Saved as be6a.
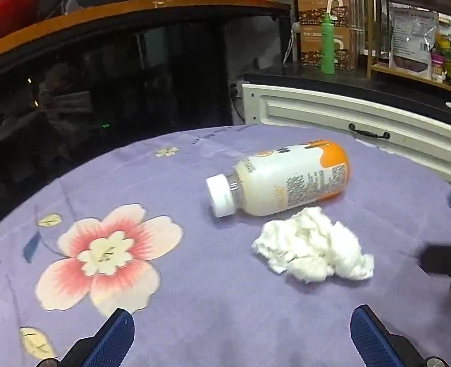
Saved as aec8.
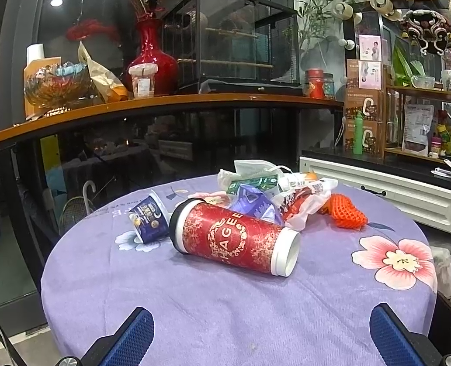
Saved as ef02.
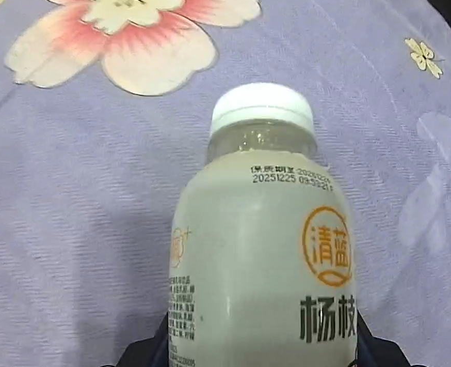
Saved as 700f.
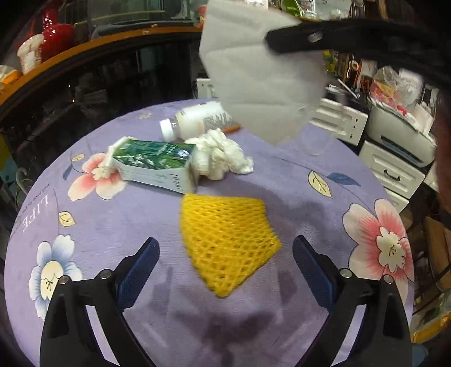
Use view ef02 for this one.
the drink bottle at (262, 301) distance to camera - 7.2 centimetres
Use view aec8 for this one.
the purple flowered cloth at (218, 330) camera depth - 24.5 centimetres
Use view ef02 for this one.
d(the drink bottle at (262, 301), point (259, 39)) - 16.6 centimetres
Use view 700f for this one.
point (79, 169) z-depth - 25.8 centimetres
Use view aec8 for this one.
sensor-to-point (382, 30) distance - 104.6 centimetres
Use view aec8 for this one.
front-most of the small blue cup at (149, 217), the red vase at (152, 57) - the small blue cup
